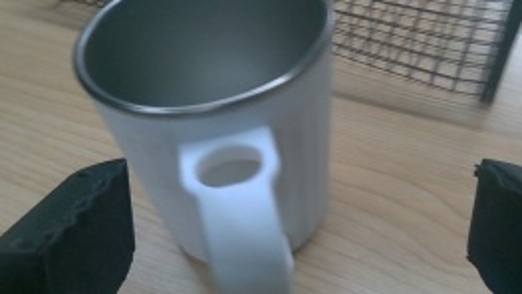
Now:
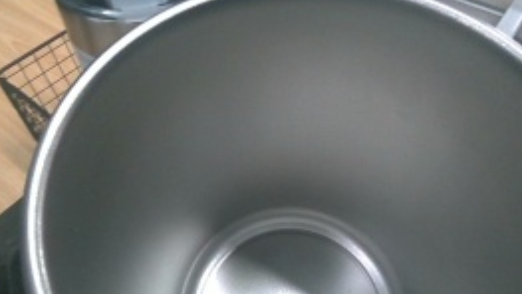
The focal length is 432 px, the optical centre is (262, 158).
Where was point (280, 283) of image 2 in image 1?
out of view
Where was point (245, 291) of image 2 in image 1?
out of view
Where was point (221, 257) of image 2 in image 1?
out of view
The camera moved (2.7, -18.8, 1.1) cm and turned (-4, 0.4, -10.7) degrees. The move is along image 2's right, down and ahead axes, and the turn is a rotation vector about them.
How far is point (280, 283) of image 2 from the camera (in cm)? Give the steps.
Same point in image 1: out of view, so can't triangulate
Estimated depth ≈ 11.8 cm
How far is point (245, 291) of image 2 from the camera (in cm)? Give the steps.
Same point in image 1: out of view, so can't triangulate
Estimated depth ≈ 11.7 cm
